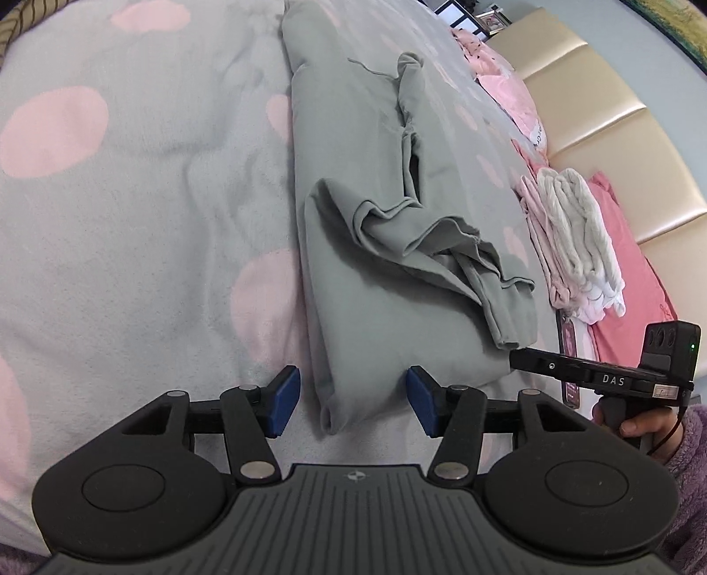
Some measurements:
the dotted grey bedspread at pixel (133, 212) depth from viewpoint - 12.9 cm
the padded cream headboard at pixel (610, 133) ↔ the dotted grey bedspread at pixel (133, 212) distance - 138.2 cm
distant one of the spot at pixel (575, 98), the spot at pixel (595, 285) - the spot at pixel (575, 98)
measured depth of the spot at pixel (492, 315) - 22.5 cm
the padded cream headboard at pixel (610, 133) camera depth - 83.1 cm
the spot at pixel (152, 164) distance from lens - 14.2 cm
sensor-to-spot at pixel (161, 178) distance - 14.4 cm
